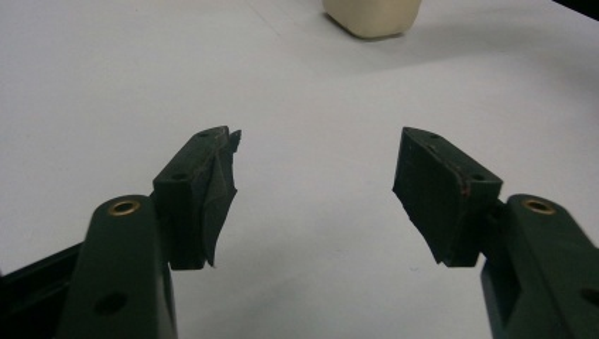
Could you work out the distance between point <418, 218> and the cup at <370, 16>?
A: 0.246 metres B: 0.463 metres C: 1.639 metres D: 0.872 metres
A
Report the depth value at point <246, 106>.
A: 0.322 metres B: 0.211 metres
B
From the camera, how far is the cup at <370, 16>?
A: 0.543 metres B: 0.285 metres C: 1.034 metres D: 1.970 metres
B
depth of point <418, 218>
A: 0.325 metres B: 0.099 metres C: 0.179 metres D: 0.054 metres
B
